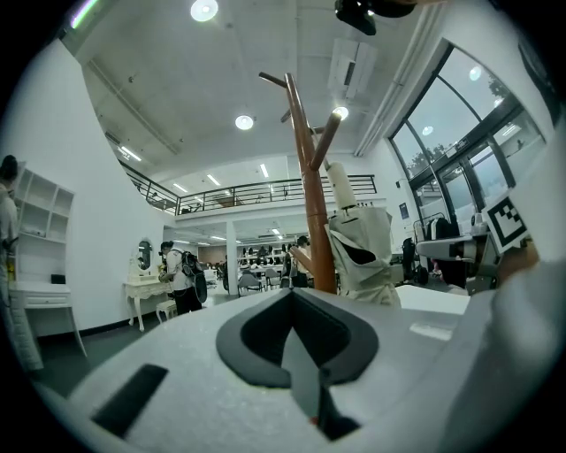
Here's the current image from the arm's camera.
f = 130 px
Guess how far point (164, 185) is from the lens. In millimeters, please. 6137 millimeters
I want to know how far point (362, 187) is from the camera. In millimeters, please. 4432 millimeters
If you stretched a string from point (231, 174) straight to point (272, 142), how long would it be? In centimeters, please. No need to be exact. 294 centimeters
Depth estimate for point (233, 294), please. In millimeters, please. 3686 millimeters
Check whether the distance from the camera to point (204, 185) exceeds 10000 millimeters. Nope
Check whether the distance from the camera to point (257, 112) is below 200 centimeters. Nope
